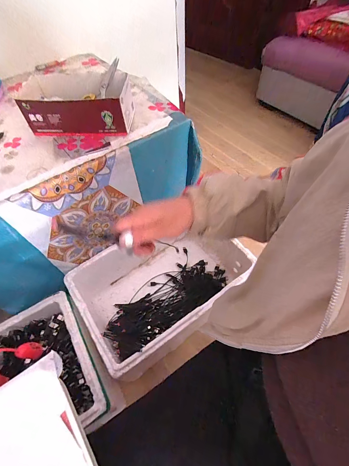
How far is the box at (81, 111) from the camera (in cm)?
62.0
